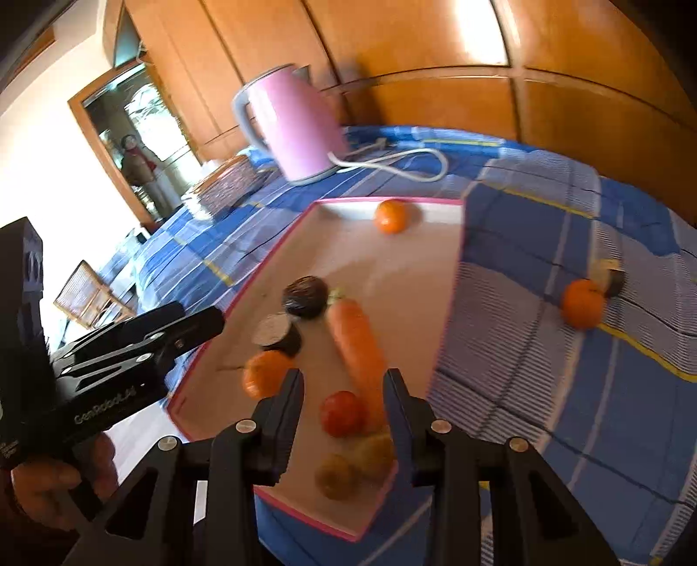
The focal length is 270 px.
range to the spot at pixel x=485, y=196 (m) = 0.286
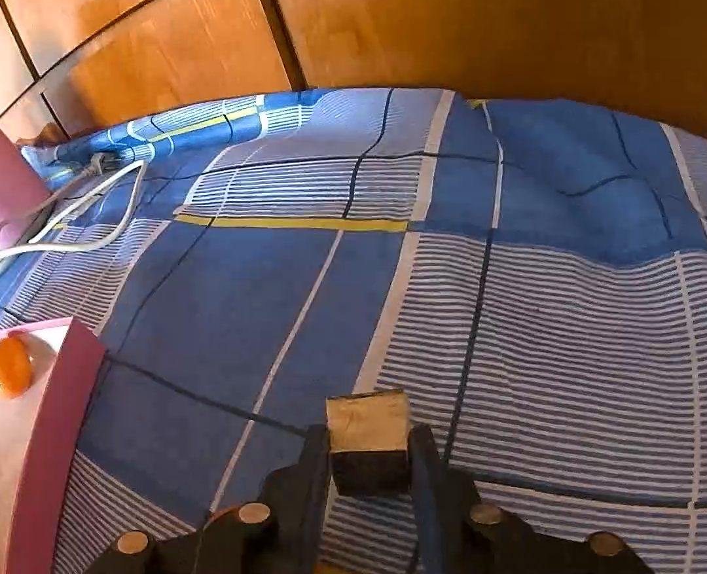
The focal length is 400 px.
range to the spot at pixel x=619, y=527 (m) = 0.092
